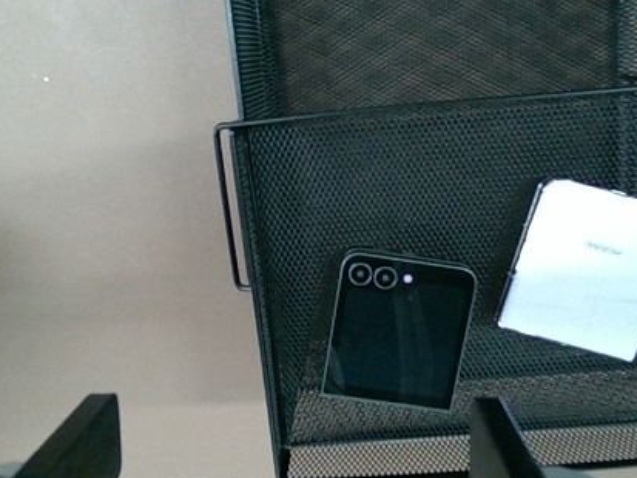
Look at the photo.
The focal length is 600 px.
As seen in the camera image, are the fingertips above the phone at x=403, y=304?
no
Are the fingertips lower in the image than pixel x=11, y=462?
no
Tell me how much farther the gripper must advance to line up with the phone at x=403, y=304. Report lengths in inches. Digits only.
5.7
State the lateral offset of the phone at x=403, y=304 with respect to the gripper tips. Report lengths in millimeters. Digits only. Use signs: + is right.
45
